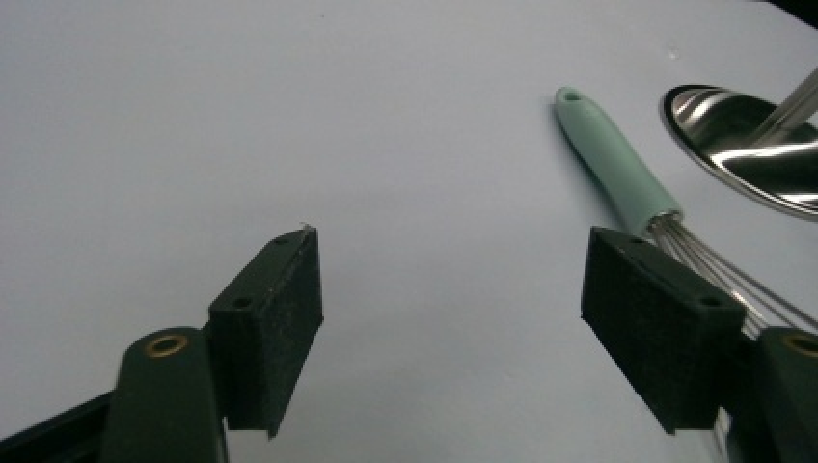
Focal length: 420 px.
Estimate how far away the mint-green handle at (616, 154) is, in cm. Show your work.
Actual size ≈ 2.3 cm
Opposite edges: (593, 170), (630, 145)
Apparent size = √((630 - 593)² + (170 - 145)²) = 45 px
Depth = focal length · actual size / apparent size = 420 · 2.3 / 45 = 21.5 cm
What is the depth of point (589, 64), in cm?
33.6
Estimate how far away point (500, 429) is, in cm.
14.5
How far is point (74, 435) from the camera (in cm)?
5.9
